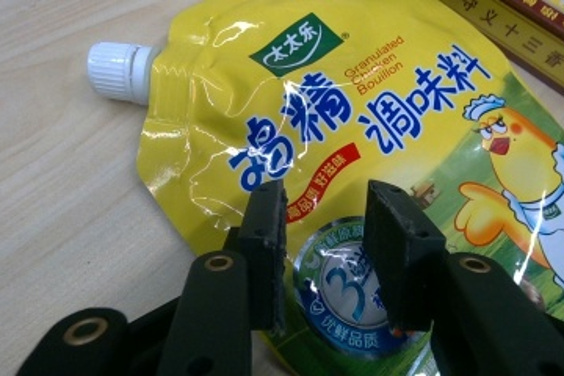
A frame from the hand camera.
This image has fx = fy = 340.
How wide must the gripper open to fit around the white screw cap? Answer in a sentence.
That'd be about 0.9 in.
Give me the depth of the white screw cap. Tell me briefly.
About 4.9 in.
